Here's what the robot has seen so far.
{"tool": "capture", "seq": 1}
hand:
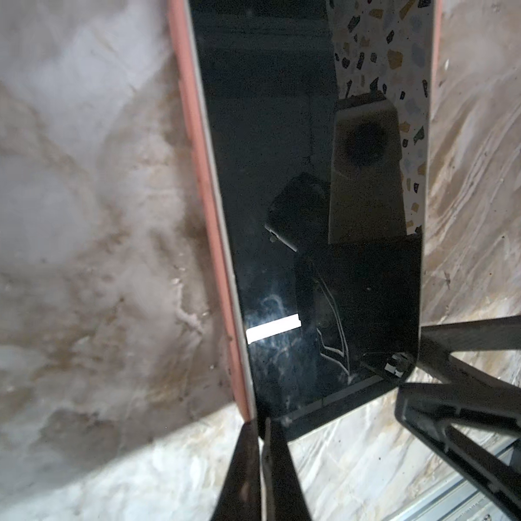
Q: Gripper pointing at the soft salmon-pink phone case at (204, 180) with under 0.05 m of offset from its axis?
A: no
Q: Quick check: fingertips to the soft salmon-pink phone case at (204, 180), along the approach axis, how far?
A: 0.017 m
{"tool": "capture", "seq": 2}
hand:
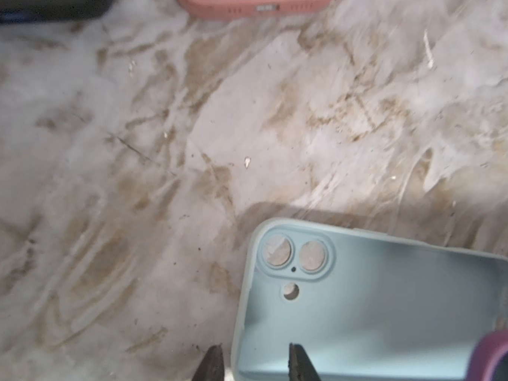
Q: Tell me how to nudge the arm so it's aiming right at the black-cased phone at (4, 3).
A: left: 0.087 m, up: 0.111 m
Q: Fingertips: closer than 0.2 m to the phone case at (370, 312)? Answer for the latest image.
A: yes
